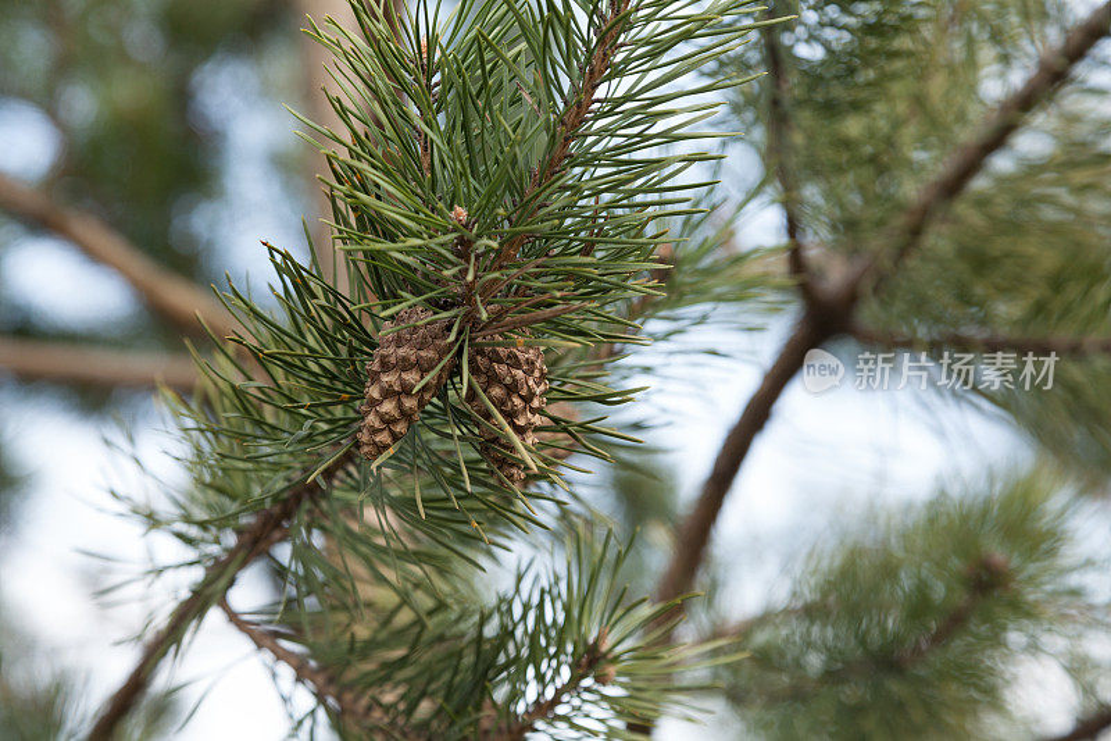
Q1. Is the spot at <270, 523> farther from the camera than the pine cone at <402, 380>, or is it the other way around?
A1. The spot at <270, 523>

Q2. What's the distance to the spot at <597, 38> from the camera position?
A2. Roughly 35.1cm

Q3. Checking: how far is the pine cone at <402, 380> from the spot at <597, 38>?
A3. Roughly 11.1cm

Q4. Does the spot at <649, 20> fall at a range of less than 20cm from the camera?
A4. No

